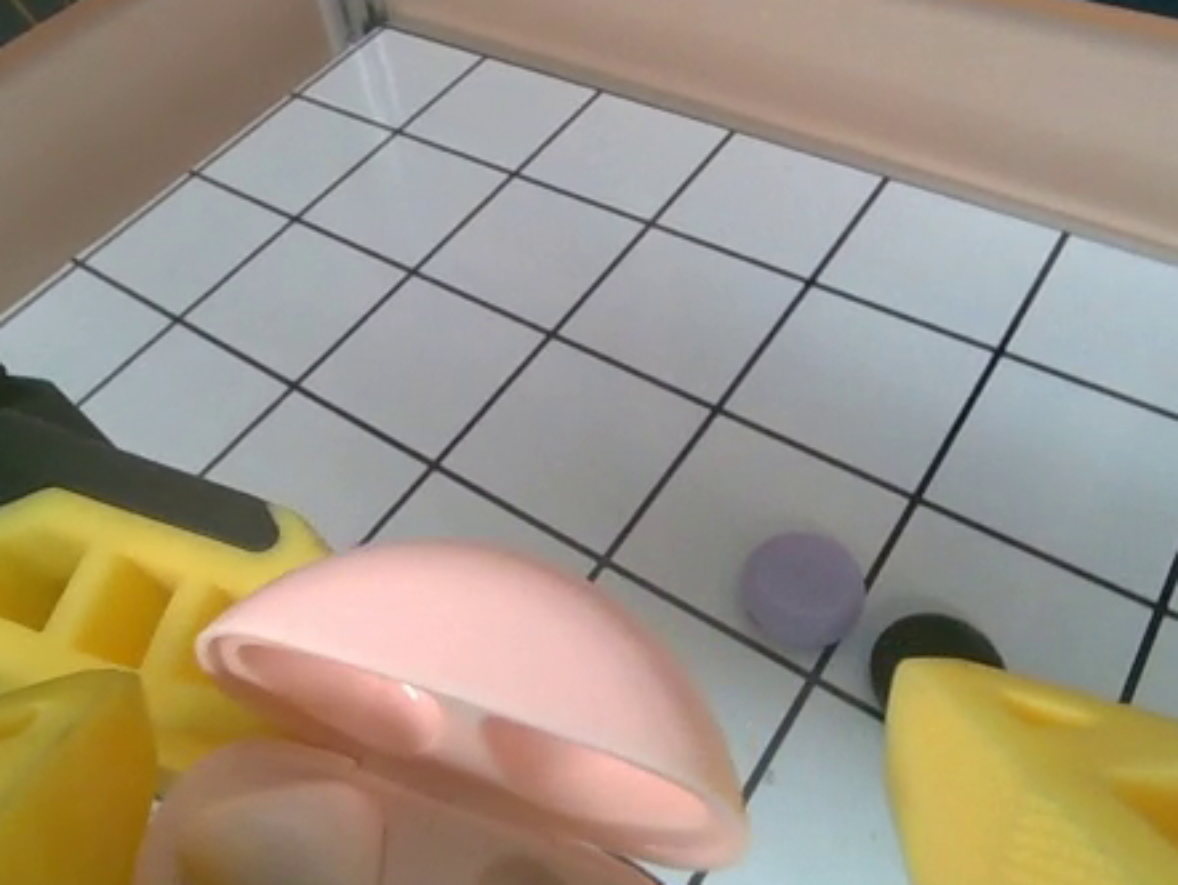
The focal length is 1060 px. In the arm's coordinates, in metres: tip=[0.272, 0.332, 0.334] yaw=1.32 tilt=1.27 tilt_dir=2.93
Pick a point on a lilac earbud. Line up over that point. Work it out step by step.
Lilac earbud: pixel (803, 590)
Where the gripper would land: (518, 722)
Error right in the picture ~ 0.080 m
Error up in the picture ~ 0.198 m
Picture right, in the arm's axes = (cos(yaw), sin(yaw)) = (cos(1.32), sin(1.32)) = (0.248, 0.969)
Picture up, in the arm's axes = (-sin(yaw), cos(yaw)) = (-0.969, 0.248)
Move = error right * picture right + error up * picture up = 0.080 * (0.248, 0.969) + 0.198 * (-0.969, 0.248) = (-0.172, 0.127) m
New position = tip + move = (0.272, 0.332) + (-0.172, 0.127) = (0.100, 0.459) m
Length of the move = sqrt((-0.172)**2 + 0.127**2) = 0.214 m
Already lined up (within 0.02 m)? 0.214 >= 0.02, so no
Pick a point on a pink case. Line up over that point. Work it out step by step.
Pink case: pixel (283, 873)
Where the gripper would land: (518, 722)
Error right in the picture ~ -0.020 m
Error up in the picture ~ -0.011 m
Picture right, in the arm's axes = (cos(yaw), sin(yaw)) = (cos(1.32), sin(1.32)) = (0.248, 0.969)
Picture up, in the arm's axes = (-sin(yaw), cos(yaw)) = (-0.969, 0.248)
Move = error right * picture right + error up * picture up = -0.020 * (0.248, 0.969) + (-0.011) * (-0.969, 0.248) = (0.006, -0.022) m
New position = tip + move = (0.272, 0.332) + (0.006, -0.022) = (0.278, 0.310) m
Length of the move = sqrt(0.006**2 + (-0.022)**2) = 0.023 m
Already lined up (within 0.02 m)? 0.023 >= 0.02, so no
